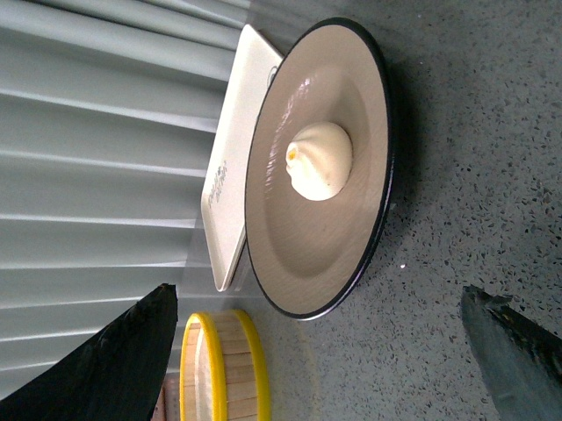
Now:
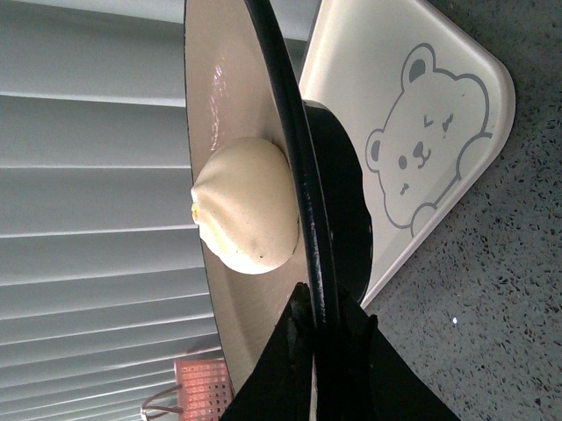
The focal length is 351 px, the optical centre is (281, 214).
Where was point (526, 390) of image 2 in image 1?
hidden
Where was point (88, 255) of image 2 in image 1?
[42, 244]
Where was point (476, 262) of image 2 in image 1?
hidden
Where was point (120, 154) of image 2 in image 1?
[90, 150]
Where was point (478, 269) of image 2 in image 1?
hidden
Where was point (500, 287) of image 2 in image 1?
hidden
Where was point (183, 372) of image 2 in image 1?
hidden
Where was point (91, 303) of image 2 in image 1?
[33, 299]
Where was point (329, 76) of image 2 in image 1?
[239, 95]
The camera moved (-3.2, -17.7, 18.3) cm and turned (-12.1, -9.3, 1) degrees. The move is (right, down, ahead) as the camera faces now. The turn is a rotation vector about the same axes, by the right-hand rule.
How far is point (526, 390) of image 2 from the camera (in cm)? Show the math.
In image 1: hidden, so can't triangulate
Depth ~ 15.7 cm
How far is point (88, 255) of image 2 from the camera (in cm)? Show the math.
In image 1: (42, 244)
Lens distortion: small
Corrected for the turn = (42, 244) rotated by (12.1, 9.3, -1) degrees = (117, 173)
Disparity in y = 173 - 255 = -82 px
Pixels from centre = 173 - 214 = -41 px
Depth = (focal length * move down - pixels from centre * move ahead) / disparity = (351 * (-17.7) - (-41) * 18.3) / (-82) = (-6212.7 - (-750.3)) / (-82) = -5462.4 / (-82) = 66.6 cm
